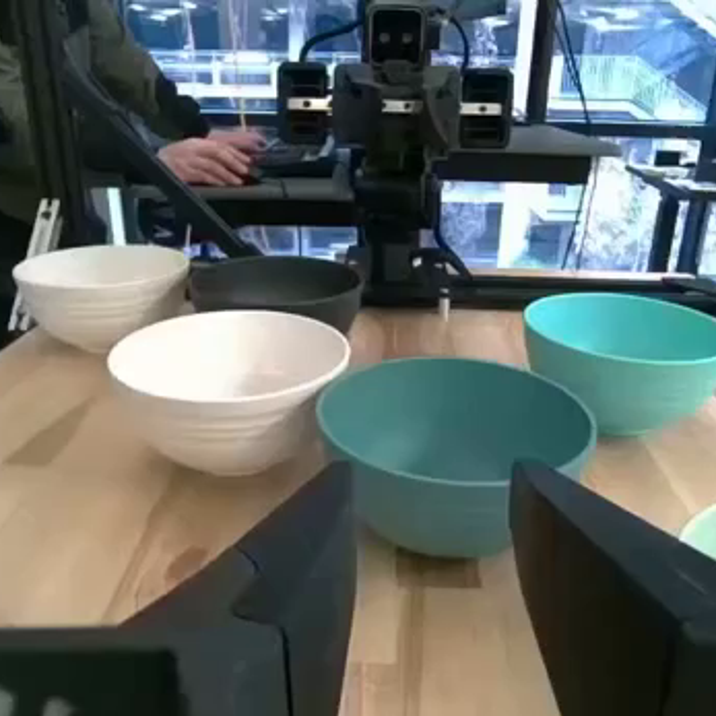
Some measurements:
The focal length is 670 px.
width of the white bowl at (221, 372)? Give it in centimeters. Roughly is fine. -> About 11 cm, judging by the image.
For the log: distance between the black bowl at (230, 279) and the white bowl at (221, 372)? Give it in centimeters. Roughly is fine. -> About 15 cm.
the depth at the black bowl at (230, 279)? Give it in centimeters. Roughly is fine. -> The depth is 62 cm.
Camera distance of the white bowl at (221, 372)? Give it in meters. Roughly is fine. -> The depth is 0.50 m.
